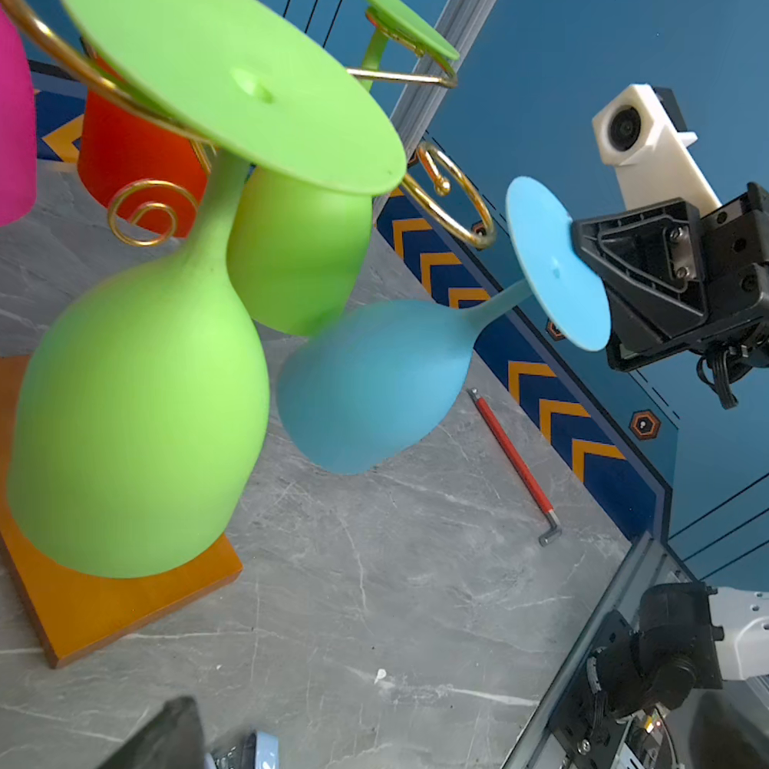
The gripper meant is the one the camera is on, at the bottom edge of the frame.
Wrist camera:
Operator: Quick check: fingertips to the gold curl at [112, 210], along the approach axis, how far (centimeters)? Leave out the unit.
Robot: 18.4
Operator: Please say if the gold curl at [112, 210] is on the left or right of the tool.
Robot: left
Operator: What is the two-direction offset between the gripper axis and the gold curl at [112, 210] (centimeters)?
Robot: 14.5 to the left; 6.7 up
